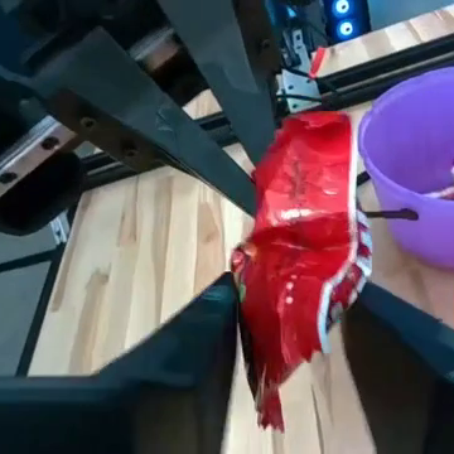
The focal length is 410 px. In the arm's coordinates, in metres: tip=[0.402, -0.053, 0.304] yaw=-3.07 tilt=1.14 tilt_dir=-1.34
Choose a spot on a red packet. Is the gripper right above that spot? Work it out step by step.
Red packet: at (302, 260)
Spot straight below the gripper: (298, 294)
Error right in the picture ~ 0.006 m
Error up in the picture ~ -0.006 m (measured in the arm's xy plane; from this camera angle, the point appears above the landing spot)
Picture right, in the arm's axes = (cos(yaw), sin(yaw)) = (cos(-3.07), sin(-3.07)) = (-0.997, -0.072)
Picture up, in the arm's axes = (-sin(yaw), cos(yaw)) = (0.072, -0.997)
Move = error right * picture right + error up * picture up = 0.006 * (-0.997, -0.072) + (-0.006) * (0.072, -0.997) = (-0.006, 0.006) m
New position = tip + move = (0.402, -0.053) + (-0.006, 0.006) = (0.396, -0.047) m
Distance to move = sqrt((-0.006)**2 + 0.006**2) = 0.008 m
Lined up (within 0.02 m)? 0.008 < 0.02, so yes
